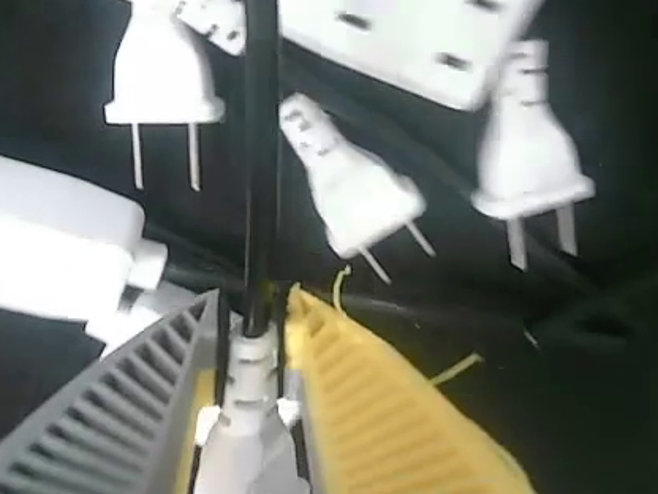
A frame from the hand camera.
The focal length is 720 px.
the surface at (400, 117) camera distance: 16.4 centimeters
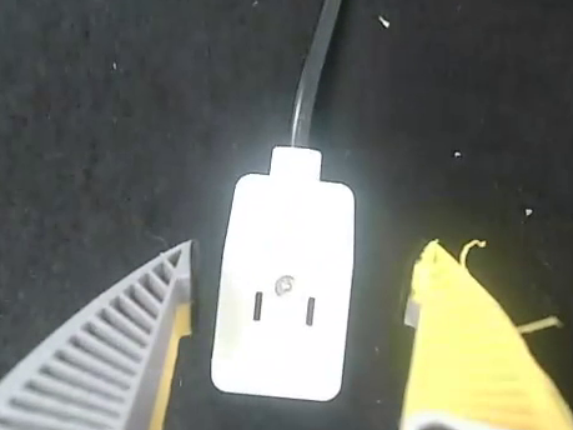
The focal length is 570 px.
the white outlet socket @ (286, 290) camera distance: 12.2 centimeters
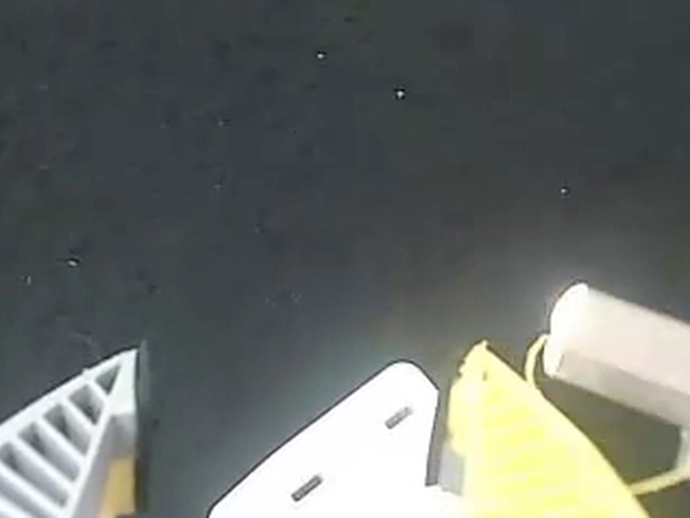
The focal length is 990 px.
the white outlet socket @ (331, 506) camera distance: 17.6 centimeters
